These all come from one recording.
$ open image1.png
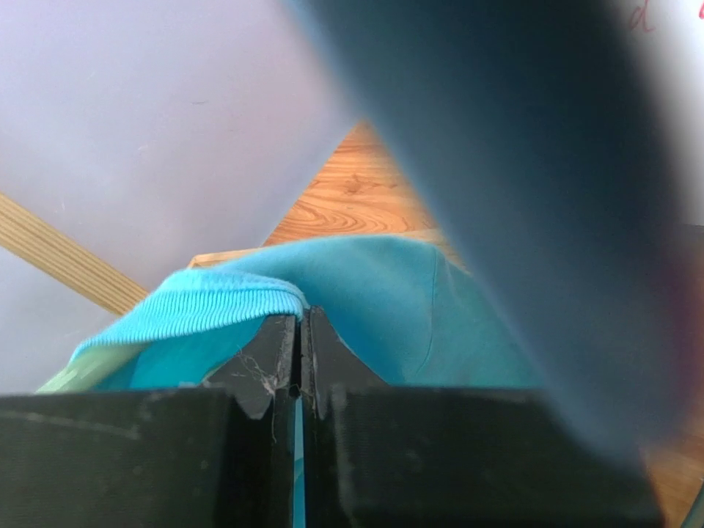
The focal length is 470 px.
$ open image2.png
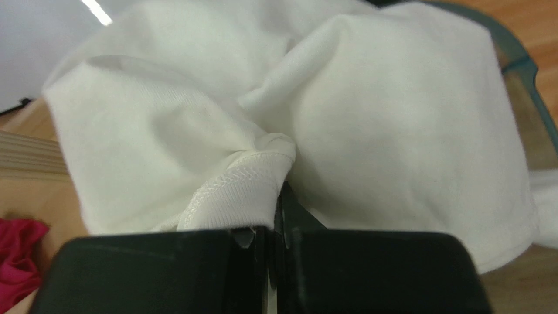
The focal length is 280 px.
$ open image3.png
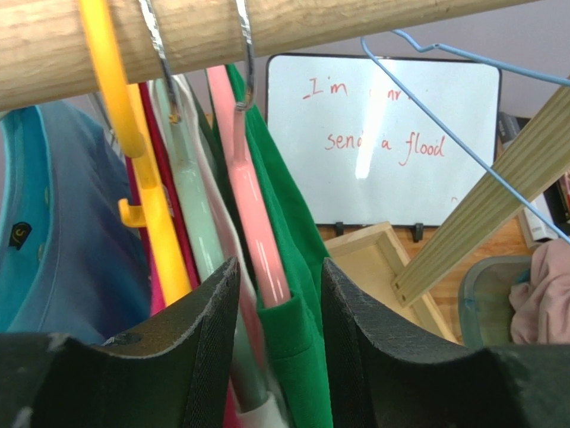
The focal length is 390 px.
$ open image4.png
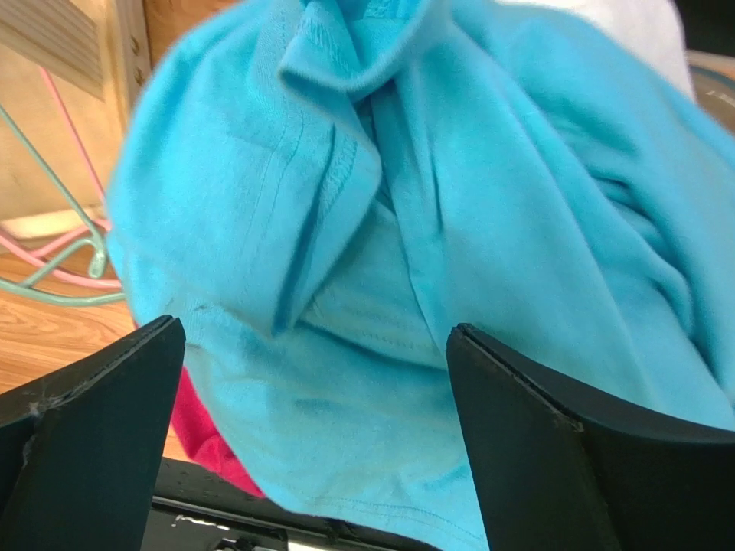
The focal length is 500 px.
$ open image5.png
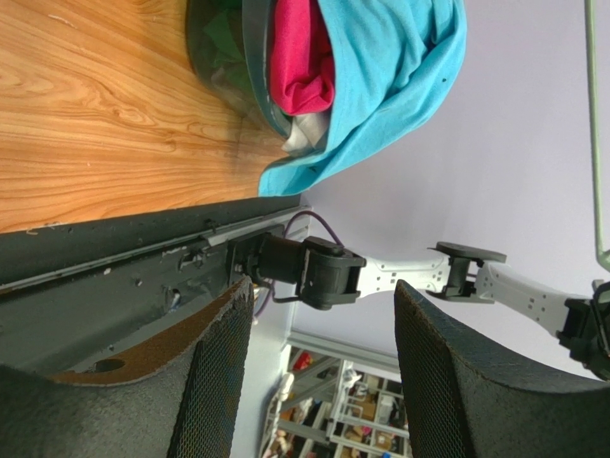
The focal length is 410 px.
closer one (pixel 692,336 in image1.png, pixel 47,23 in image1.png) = pixel 692,336 in image1.png
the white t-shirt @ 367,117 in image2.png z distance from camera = 0.155 m
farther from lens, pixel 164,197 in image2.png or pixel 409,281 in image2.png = pixel 164,197 in image2.png
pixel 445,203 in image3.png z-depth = 0.706 m
